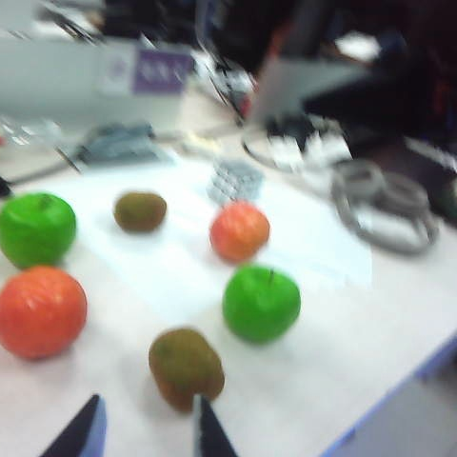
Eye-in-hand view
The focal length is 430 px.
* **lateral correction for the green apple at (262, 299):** Right by 0.07 m
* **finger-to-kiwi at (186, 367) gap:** 0.26 m
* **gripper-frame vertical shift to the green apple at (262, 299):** Down by 0.18 m
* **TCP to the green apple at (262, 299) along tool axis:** 0.26 m
